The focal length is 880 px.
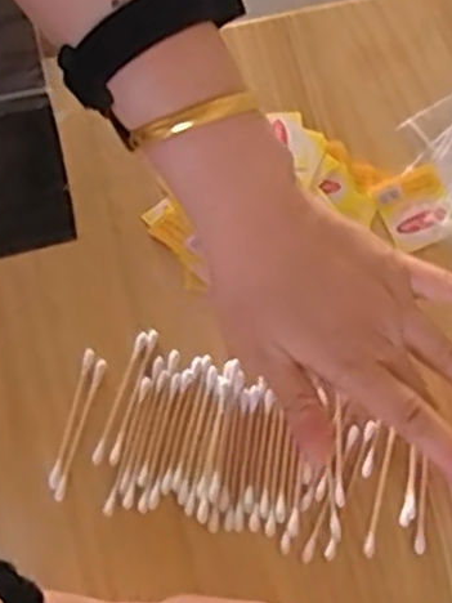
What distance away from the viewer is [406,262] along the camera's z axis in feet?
1.432

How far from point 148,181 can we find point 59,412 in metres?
0.140

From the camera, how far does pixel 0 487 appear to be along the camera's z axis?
44.1 cm

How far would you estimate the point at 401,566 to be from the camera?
17.20 inches

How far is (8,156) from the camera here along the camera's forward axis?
502 mm

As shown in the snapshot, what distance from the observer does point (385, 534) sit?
44.1cm

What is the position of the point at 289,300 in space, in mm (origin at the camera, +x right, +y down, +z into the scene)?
(29, -1, 412)

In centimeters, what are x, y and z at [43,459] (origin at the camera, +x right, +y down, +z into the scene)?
(-9.2, 7.9, 44.6)

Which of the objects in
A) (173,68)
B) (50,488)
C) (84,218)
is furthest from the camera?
(84,218)

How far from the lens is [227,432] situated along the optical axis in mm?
452

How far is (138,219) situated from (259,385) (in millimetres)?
116

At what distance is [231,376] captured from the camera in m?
0.460

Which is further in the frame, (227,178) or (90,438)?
(90,438)

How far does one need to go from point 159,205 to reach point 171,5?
131 mm

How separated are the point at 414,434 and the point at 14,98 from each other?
29.2 centimetres

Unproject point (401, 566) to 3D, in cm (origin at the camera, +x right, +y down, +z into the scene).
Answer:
(8.5, 12.8, 43.7)

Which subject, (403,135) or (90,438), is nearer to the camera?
(90,438)

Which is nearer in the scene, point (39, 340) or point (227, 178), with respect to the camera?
point (227, 178)

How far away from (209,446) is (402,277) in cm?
12.8

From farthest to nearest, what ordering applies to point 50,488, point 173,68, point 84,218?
1. point 84,218
2. point 50,488
3. point 173,68

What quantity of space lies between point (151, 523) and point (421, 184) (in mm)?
238

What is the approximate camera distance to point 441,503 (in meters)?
0.447

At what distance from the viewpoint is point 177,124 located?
39.9 cm
